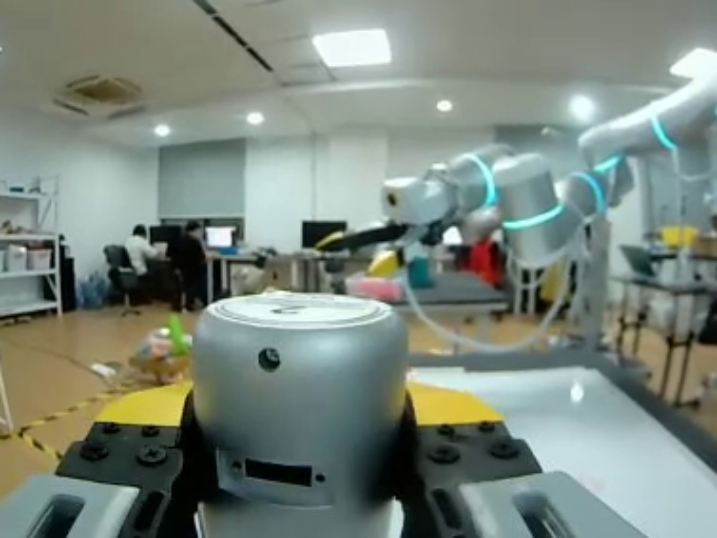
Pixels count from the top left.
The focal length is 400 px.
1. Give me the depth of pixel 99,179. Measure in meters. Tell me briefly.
Pixel 99,179 has a depth from the camera of 4.72 metres.
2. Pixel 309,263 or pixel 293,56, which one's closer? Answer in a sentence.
Weighing pixel 293,56 against pixel 309,263 for camera distance, the nearer is pixel 293,56.
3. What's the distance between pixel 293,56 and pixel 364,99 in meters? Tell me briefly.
Pixel 293,56 and pixel 364,99 are 1.18 metres apart.
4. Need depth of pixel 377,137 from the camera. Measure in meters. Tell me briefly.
The camera's distance to pixel 377,137 comes out to 5.29 metres.
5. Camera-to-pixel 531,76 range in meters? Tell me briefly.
Along the camera's viewing axis, pixel 531,76 is 3.67 metres out.
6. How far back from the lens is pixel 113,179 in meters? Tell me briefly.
Pixel 113,179 is at a depth of 4.95 metres.
